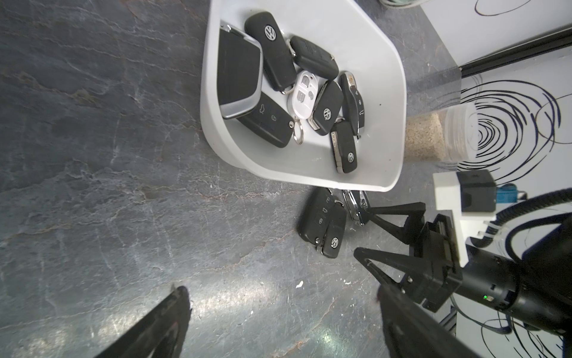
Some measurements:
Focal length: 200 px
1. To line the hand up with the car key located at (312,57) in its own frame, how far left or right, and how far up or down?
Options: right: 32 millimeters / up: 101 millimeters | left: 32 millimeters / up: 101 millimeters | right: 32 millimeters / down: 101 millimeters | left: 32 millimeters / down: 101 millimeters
right: 32 millimeters / up: 101 millimeters
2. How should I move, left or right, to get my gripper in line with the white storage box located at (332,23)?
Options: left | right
right
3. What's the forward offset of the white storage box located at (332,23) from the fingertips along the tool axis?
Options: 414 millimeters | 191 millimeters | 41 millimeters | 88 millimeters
191 millimeters
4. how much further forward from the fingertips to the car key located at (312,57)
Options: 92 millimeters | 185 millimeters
185 millimeters
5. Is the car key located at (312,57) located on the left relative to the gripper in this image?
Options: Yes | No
No
